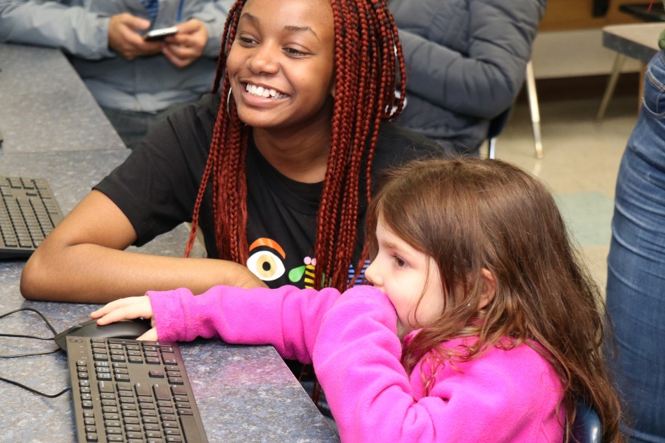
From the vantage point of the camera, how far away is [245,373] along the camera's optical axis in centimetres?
116

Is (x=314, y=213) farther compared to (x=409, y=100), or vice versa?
(x=409, y=100)

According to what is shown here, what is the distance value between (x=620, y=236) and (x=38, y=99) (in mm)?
1480

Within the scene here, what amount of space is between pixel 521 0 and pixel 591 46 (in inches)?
120

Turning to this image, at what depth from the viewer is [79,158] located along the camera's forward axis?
1.92 meters

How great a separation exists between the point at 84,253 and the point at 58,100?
1.05m

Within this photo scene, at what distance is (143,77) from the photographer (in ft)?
8.87

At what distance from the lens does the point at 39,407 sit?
1051mm

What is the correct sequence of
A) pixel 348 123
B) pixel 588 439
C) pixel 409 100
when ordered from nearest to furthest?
pixel 588 439, pixel 348 123, pixel 409 100

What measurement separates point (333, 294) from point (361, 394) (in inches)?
11.5

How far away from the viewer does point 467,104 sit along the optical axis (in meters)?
2.28

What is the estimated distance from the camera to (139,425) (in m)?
0.99

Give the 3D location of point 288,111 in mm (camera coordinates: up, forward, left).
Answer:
(170, 1485, 68)

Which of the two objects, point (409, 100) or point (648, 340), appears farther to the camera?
point (409, 100)

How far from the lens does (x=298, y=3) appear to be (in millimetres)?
1464

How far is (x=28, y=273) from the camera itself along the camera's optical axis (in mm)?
1328

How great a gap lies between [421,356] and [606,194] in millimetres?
3097

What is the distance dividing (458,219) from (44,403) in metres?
0.51

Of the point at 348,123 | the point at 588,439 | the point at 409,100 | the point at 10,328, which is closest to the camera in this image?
the point at 588,439

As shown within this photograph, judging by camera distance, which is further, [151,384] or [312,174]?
[312,174]

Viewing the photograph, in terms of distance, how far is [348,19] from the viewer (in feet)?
4.86

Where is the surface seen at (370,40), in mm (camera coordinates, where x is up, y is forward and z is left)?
(287, 1513, -60)

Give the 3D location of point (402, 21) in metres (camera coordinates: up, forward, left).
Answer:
(0.50, 2.42, -0.18)
